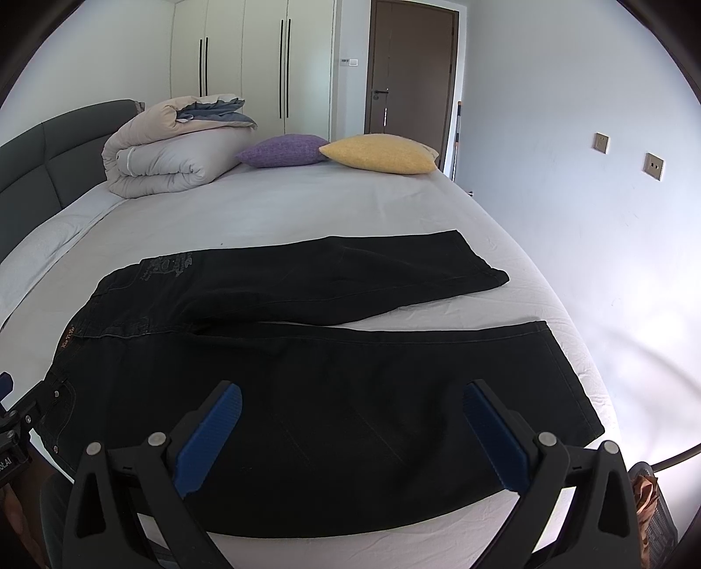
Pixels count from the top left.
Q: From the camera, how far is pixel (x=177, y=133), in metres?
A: Looks like 0.636 meters.
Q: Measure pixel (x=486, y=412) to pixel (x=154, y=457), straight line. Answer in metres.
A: ~0.103 meters
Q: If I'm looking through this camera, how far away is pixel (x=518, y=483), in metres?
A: 0.048 meters from the camera.
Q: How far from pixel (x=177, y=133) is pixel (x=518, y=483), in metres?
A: About 1.053 meters, straight-line.
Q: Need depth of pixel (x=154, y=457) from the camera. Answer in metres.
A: 0.047 meters from the camera.
